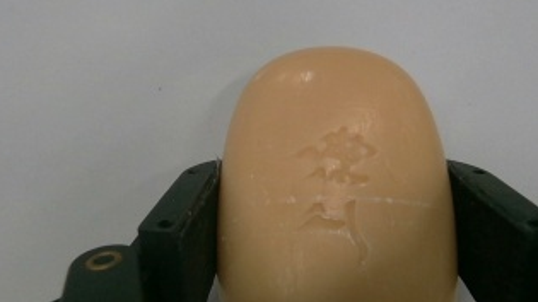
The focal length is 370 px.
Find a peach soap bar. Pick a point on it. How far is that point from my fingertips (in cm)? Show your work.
Where the fingertips would meet: pixel (323, 190), depth ≈ 11.4 cm
Peach soap bar: pixel (339, 272), depth ≈ 7.1 cm
Forward = object depth - fingertip depth = 7.1 - 11.4 = -4.3 cm
Right of the fingertips ≈ -0.1 cm
Down from the fingertips ≈ 1.3 cm
Distance = √(forward² + right² + down²) = √((-4.3)² + (-0.1)² + 1.3²) = 4.5 cm
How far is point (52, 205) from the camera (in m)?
0.110
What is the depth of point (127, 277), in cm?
6.0
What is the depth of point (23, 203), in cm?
11.0
